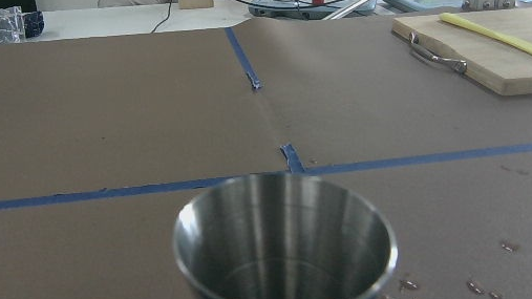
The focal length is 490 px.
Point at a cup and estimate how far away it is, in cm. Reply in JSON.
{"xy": [279, 251], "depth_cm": 12.4}
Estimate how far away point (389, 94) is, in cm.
45.8
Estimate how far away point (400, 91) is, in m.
0.465
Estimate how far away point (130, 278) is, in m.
0.256
